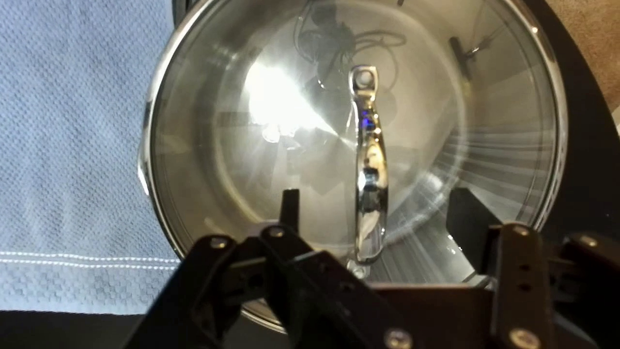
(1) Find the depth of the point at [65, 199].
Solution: approx. 32.8 cm
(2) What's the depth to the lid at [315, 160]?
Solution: approx. 32.8 cm
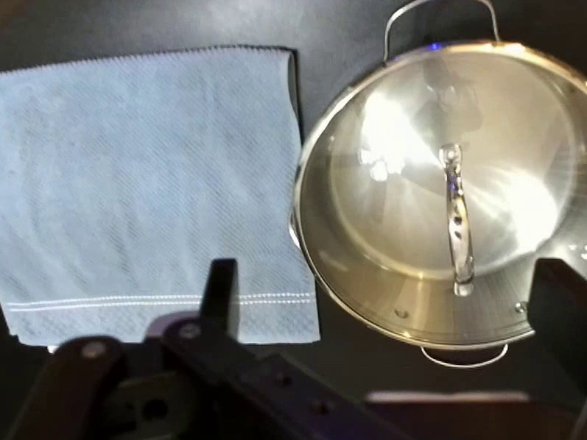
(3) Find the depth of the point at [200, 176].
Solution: approx. 55.9 cm
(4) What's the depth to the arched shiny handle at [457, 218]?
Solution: approx. 36.1 cm
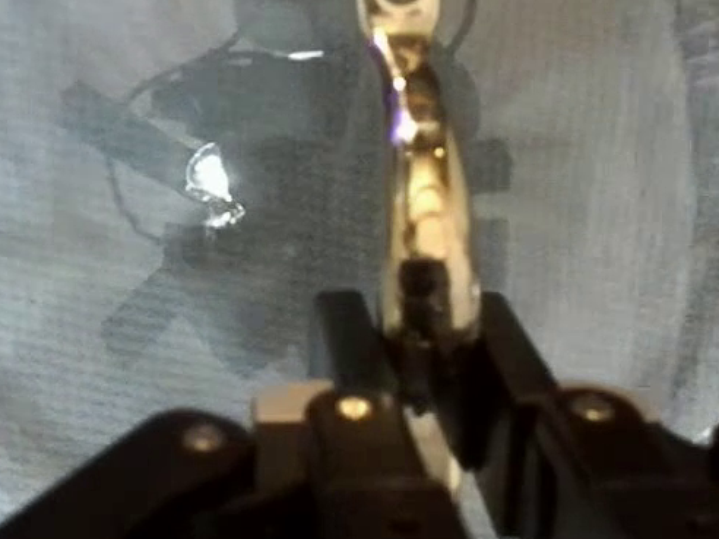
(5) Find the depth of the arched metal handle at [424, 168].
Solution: approx. 15.6 cm
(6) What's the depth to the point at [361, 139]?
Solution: approx. 31.7 cm
